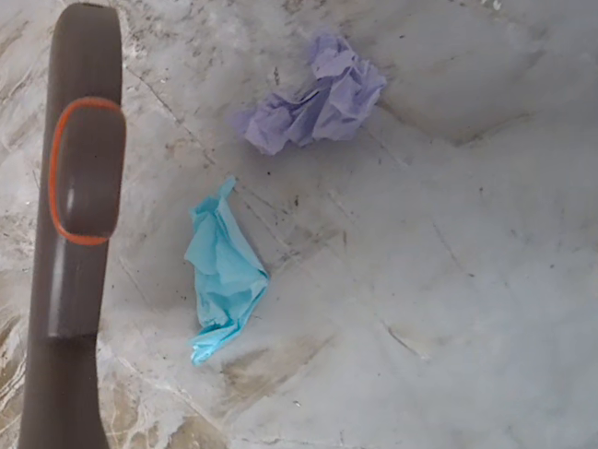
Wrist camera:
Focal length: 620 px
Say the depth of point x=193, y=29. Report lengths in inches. About 14.8 inches.
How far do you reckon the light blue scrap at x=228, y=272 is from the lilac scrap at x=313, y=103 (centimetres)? They're about 8.7 centimetres apart.
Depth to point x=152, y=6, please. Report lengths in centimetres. Its depth is about 38.0 centimetres.
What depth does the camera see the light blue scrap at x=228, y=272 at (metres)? The light blue scrap at x=228, y=272 sits about 0.324 metres away.
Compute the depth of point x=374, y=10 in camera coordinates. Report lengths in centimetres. Close to 36.8 centimetres.
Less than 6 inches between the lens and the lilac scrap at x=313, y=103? no
